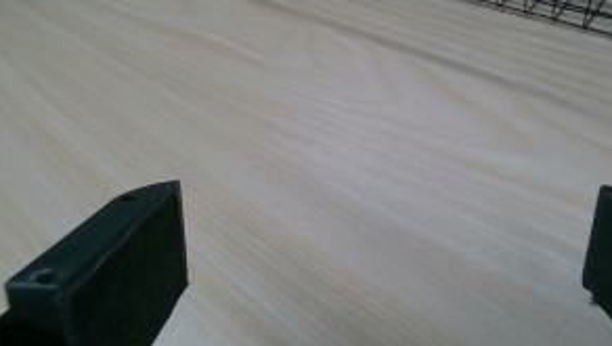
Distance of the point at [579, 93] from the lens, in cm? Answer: About 16.5 centimeters.
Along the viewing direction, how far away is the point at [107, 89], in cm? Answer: About 23.9 centimeters.
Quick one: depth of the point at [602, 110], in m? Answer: About 0.158 meters.
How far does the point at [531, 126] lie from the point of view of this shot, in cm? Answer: About 16.1 centimeters.
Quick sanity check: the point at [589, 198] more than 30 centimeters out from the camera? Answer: Nope.
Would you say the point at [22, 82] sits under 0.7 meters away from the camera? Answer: Yep.
